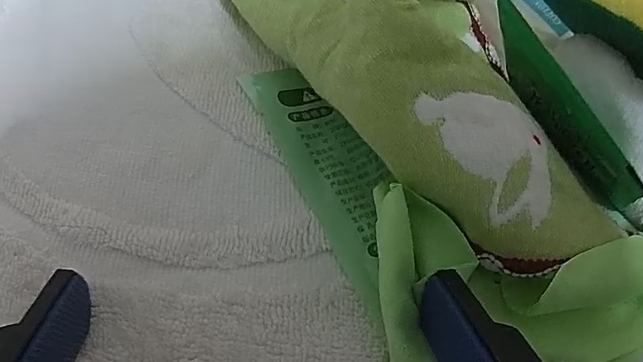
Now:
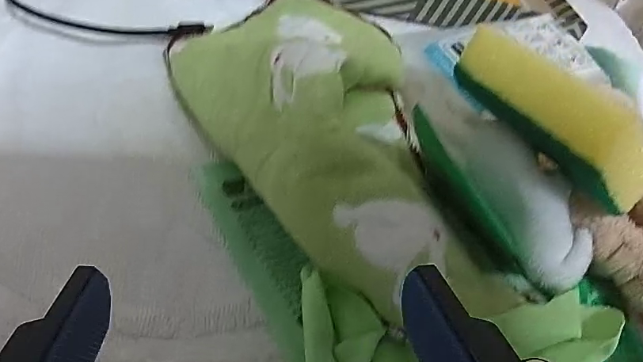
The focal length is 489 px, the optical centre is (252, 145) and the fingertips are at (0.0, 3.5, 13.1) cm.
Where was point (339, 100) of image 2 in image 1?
out of view
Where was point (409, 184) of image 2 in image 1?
[499, 82]
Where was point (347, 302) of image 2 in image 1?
[431, 224]
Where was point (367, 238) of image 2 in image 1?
[456, 137]
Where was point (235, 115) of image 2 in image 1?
[291, 11]
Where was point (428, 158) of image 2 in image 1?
[513, 66]
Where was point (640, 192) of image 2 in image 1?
out of view
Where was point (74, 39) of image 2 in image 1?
out of view
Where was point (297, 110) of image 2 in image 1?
out of view
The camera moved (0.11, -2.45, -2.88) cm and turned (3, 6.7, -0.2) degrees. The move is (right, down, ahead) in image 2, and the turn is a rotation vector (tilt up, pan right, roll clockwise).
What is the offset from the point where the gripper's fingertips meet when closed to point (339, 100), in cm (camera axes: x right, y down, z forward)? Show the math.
In image 1: out of view, so can't triangulate
Depth ~ 16.7 cm
Right of the camera = (x - centre x) * depth / focal length = (339 - 252) * 16.7 / 489 = 3.0 cm
Down from the camera = (y - centre y) * depth / focal length = (100 - 145) * 16.7 / 489 = -1.5 cm
From the fingertips = (right, down, depth) - fingertips = (3.0, -1.5, 16.7) - (0.0, 3.5, 13.1) = (3.0, -5.0, 3.6) cm
If I closed now, would that point be between the fingertips? no
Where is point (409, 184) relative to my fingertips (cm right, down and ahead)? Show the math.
In image 1: (499, 82)
Lens distortion: too large to triangulate
Depth ~ 16.2 cm
Right of the camera ~ 5.4 cm
Down from the camera ~ 1.4 cm
From the fingertips = (right, down, depth) - fingertips = (5.4, 1.4, 16.2) - (0.0, 3.5, 13.1) = (5.4, -2.1, 3.1) cm
If I closed now, would that point be between the fingertips? no
